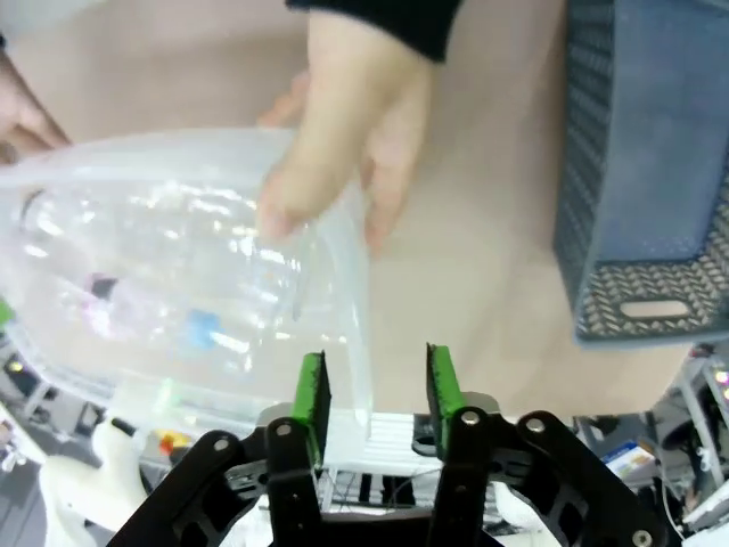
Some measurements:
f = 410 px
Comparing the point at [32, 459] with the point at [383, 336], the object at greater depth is the point at [32, 459].
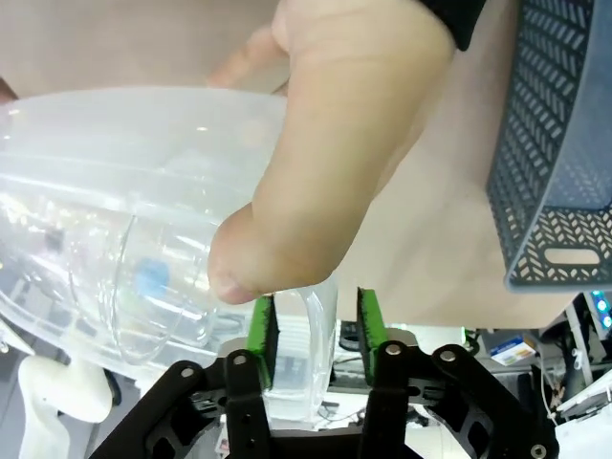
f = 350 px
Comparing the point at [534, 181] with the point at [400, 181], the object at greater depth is the point at [400, 181].
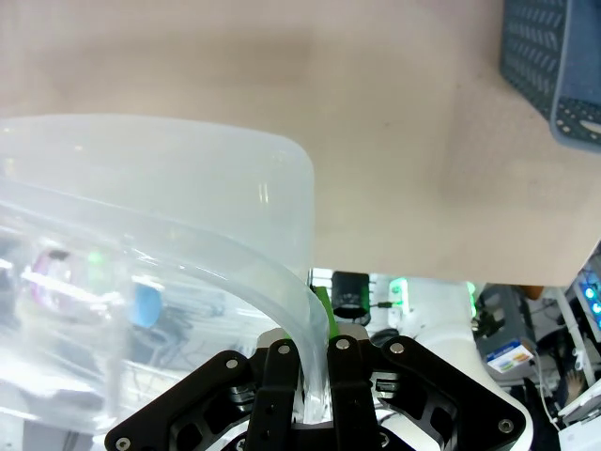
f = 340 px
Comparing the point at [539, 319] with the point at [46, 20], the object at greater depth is the point at [539, 319].
